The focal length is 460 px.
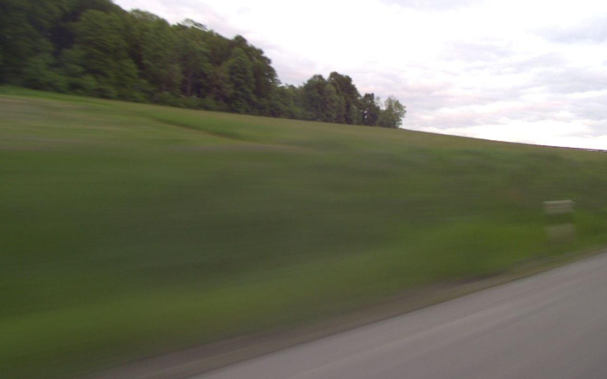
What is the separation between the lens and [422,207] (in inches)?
382

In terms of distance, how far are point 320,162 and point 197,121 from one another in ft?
52.7

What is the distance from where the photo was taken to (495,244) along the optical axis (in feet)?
26.1

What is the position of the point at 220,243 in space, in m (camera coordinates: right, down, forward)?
(-1.17, 0.74, 6.62)

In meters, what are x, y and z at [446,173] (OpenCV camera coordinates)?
(4.14, -0.45, 13.08)

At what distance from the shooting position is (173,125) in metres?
25.7

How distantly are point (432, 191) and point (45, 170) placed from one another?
7813 mm

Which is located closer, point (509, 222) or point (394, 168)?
point (509, 222)

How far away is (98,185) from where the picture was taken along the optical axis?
6.77 metres

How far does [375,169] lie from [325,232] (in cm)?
406

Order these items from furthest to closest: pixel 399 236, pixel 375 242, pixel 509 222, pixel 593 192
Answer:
pixel 593 192 → pixel 509 222 → pixel 375 242 → pixel 399 236

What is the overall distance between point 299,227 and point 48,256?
3.65 meters

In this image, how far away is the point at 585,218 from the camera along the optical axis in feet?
39.4

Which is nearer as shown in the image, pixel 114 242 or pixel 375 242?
pixel 114 242

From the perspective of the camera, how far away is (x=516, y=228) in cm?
874

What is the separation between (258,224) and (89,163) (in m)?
3.02

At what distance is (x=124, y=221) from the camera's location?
250 inches

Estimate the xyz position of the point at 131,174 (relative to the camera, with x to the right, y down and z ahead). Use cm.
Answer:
(-265, -23, 721)

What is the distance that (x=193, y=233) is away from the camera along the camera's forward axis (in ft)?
20.9

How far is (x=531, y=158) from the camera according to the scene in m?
19.0

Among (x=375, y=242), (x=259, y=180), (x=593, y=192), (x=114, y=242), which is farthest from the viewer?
(x=593, y=192)

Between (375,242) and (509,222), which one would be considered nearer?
(375,242)

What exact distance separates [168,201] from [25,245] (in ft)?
6.85
